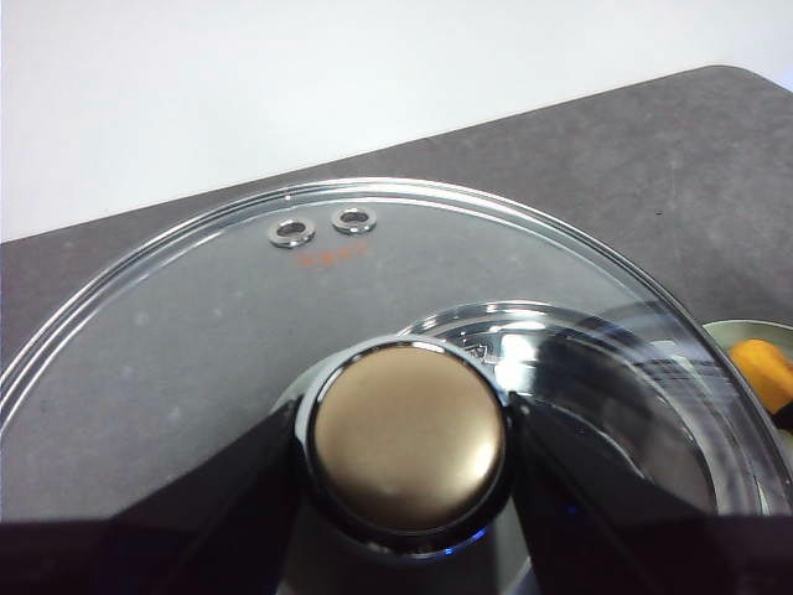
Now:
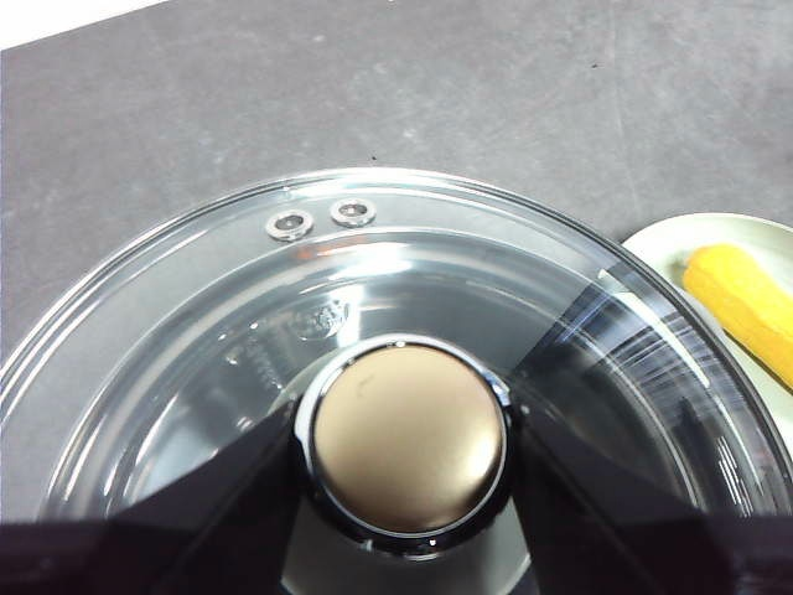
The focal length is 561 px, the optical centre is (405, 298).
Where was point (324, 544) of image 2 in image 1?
moved
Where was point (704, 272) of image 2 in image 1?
[742, 357]
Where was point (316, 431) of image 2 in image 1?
moved
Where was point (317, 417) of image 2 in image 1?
moved
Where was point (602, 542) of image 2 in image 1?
on the gripper
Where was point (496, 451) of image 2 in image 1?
moved
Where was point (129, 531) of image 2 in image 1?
on the gripper
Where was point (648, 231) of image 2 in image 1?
hidden
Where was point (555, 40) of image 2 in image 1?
[628, 194]
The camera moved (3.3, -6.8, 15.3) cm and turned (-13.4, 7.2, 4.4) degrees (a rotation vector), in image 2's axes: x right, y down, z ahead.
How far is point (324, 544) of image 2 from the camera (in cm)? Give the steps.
Same point in image 1: it moved, so can't triangulate
Depth ~ 11.2 cm
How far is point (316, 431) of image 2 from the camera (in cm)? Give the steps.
Same point in image 1: it moved, so can't triangulate
Depth ~ 10.7 cm
